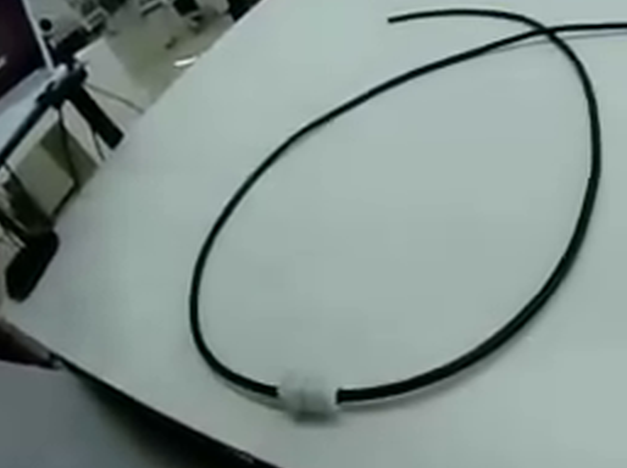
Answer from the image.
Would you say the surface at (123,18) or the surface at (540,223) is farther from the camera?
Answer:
The surface at (123,18).
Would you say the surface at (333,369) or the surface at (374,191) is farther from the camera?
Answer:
The surface at (374,191).
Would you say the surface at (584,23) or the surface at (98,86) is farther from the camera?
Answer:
The surface at (98,86).
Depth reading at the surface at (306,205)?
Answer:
0.383 m.
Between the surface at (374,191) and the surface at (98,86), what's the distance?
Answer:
2.068 m.
